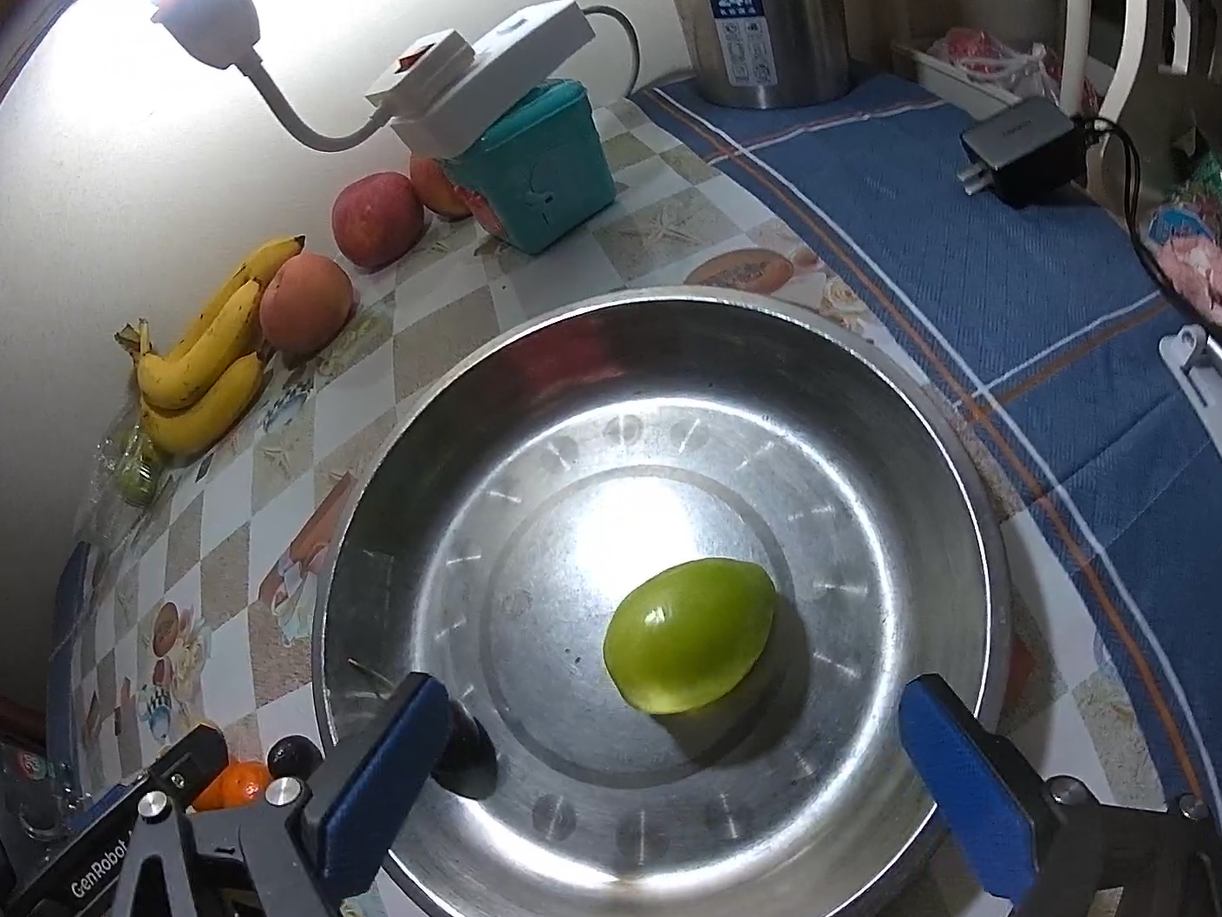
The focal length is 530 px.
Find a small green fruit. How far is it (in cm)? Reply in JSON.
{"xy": [689, 635], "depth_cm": 13.7}
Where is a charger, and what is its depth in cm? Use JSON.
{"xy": [1022, 147], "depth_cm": 18.0}
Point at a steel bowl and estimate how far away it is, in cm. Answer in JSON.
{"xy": [978, 538], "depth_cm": 12.8}
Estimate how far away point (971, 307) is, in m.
0.194
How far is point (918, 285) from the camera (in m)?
0.204
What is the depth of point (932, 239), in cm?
21.4
